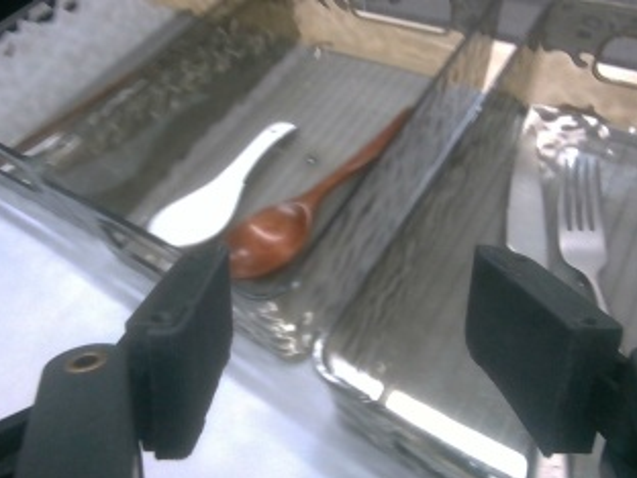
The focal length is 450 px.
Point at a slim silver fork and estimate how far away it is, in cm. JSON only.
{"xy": [578, 207], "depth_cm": 26.2}
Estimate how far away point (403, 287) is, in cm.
22.9
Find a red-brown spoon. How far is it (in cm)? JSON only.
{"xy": [266, 240], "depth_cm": 25.0}
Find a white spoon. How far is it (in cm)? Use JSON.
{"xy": [190, 219], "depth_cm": 27.1}
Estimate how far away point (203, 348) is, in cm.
7.8
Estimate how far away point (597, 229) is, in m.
0.25
